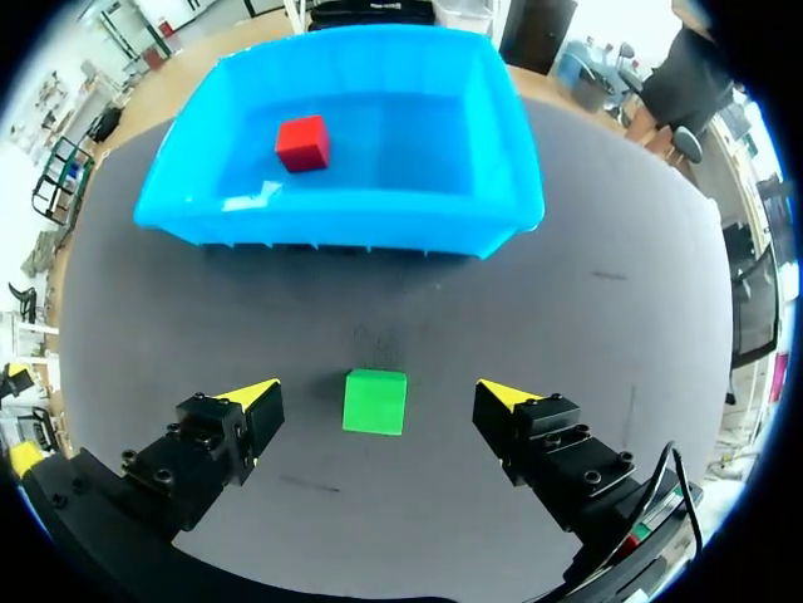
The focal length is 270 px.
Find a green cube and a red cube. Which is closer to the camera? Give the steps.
Green cube: at (375, 402), depth ≈ 12.3 cm
Red cube: at (301, 142), depth ≈ 14.7 cm
Comparison: 12.3 < 14.7
Closer: green cube
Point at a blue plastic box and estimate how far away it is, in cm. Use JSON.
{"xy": [503, 150], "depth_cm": 11.1}
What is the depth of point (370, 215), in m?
0.100
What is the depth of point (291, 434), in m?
0.149
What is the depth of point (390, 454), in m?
0.145
